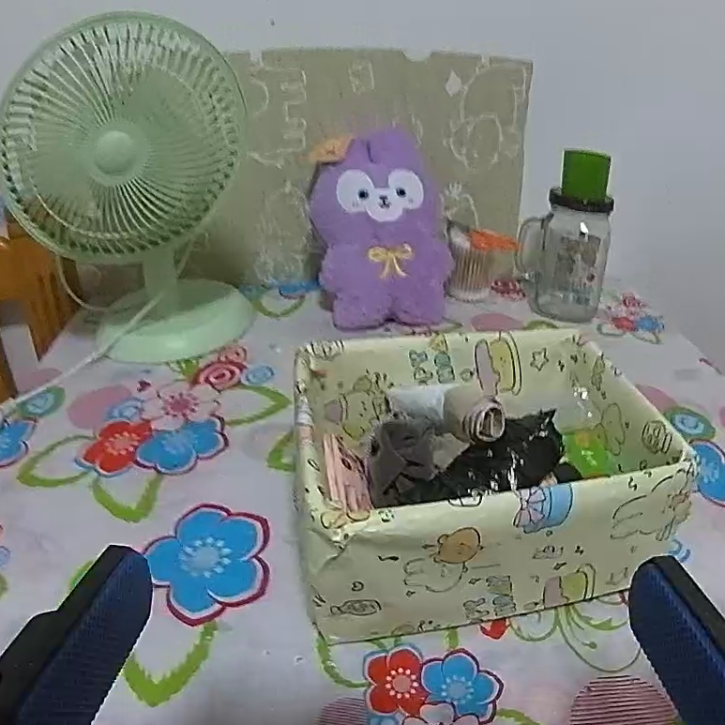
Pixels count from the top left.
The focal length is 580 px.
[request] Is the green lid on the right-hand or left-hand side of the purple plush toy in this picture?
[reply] Right
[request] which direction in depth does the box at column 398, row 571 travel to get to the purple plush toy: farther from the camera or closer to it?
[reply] Farther
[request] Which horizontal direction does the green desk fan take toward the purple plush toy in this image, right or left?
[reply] Right
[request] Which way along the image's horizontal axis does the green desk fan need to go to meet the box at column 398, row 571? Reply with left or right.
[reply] Right
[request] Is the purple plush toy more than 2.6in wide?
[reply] Yes
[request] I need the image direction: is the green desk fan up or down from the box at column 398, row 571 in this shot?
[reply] Up
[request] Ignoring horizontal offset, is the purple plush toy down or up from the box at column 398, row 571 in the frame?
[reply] Up
